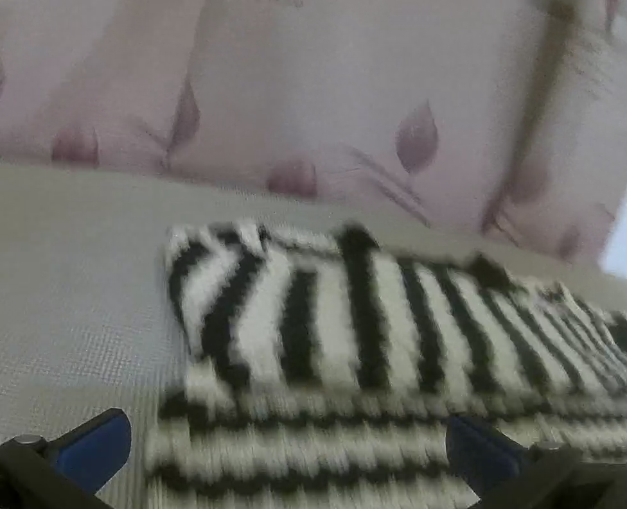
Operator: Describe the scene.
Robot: A black and white striped knitted item lies folded on a pale beige surface. Behind it hangs a light pinkish curtain with a leaf pattern. Two dark gripper fingers with blue parts show at the bottom corners.
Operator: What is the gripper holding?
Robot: Nothing that can be seen
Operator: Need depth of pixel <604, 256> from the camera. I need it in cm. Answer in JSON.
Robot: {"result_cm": 69.6}
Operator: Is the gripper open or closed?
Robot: The gripper is open.
